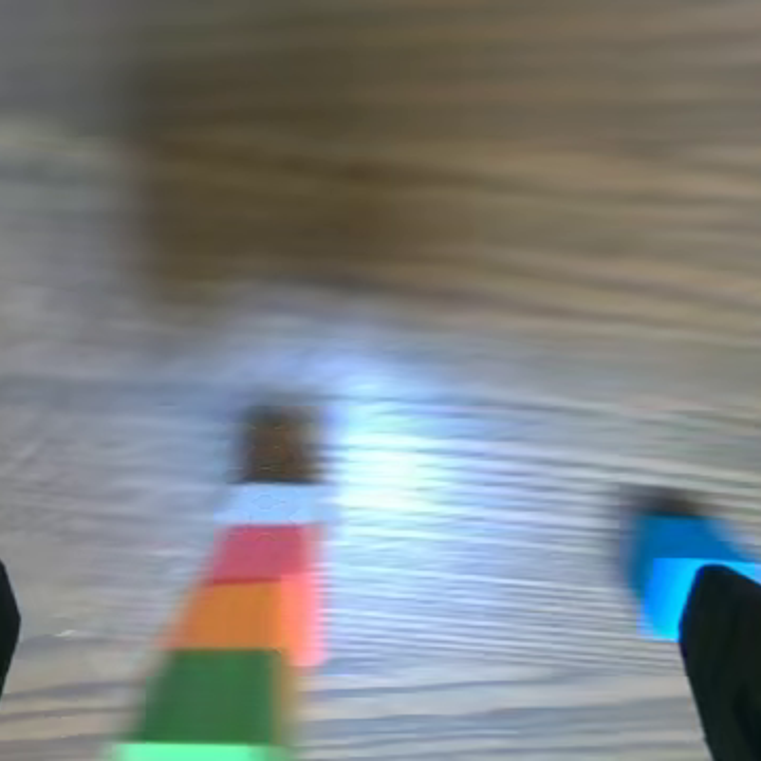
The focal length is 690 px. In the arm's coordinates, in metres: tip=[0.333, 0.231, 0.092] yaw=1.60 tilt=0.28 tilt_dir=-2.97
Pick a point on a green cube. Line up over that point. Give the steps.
Green cube: pixel (214, 707)
Spot straight below the gripper: (366, 410)
Error right in the picture ≈ -0.024 m
Error up in the picture ≈ -0.033 m
Picture right, in the arm's axes = (cos(yaw), sin(yaw)) = (cos(1.60), sin(1.60)) = (-0.029, 1.000)
Picture up, in the arm's axes = (-sin(yaw), cos(yaw)) = (-1.000, -0.029)
Move = error right * picture right + error up * picture up = -0.024 * (-0.029, 1.000) + (-0.033) * (-1.000, -0.029) = (0.034, -0.023) m
Goal = tip + move = (0.333, 0.231) + (0.034, -0.023) = (0.367, 0.208) m
Distance to move = sqrt(0.034^2 + (-0.023)^2) = 0.041 m
Lined up already (within 0.02 m)? 0.041 >= 0.02, so no
